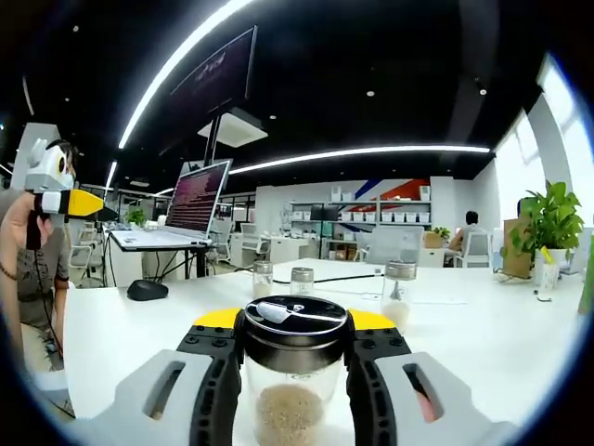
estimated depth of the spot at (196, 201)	0.58 meters
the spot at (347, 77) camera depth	1.82 meters
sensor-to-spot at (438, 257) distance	2.18 meters
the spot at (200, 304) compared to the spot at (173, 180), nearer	the spot at (200, 304)
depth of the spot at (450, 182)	3.78 meters
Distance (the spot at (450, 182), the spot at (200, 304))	5.53 meters
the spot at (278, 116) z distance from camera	2.80 meters
